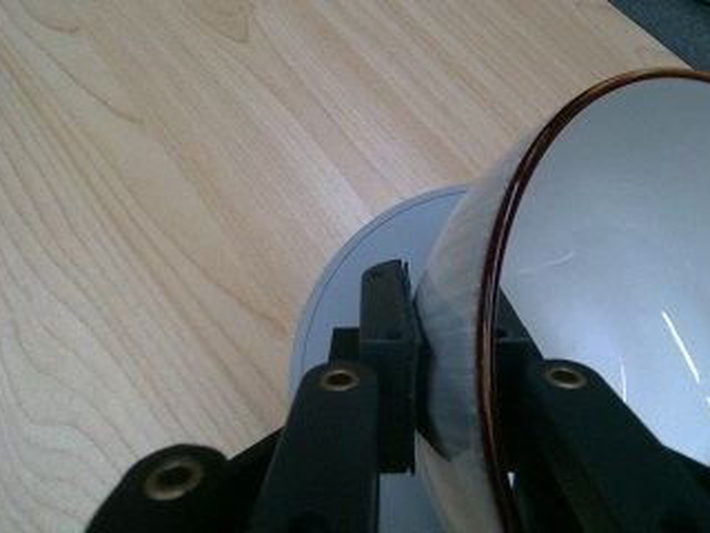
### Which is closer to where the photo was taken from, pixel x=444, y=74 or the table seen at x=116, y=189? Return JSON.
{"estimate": "table seen at x=116, y=189"}

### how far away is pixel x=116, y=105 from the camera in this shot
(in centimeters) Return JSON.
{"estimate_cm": 21.4}

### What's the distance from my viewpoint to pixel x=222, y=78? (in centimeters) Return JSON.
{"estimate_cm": 22.3}

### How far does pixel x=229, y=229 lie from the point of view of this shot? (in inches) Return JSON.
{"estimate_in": 7.5}

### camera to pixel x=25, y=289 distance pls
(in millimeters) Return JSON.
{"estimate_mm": 178}

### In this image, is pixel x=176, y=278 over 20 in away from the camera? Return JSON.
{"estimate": false}

